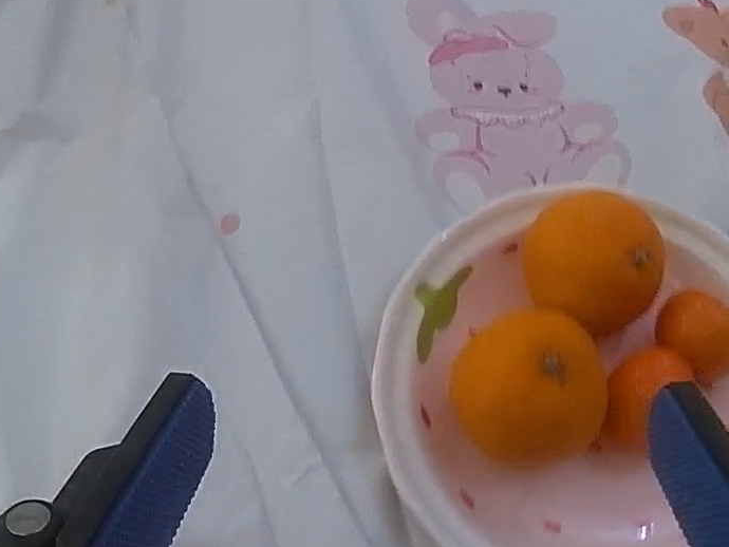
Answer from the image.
the bowl at (580, 540) or the white cartoon-print cloth at (227, 11) nearer camera ... bowl
true width of the orange at (527, 382) (cm) ... 5.7
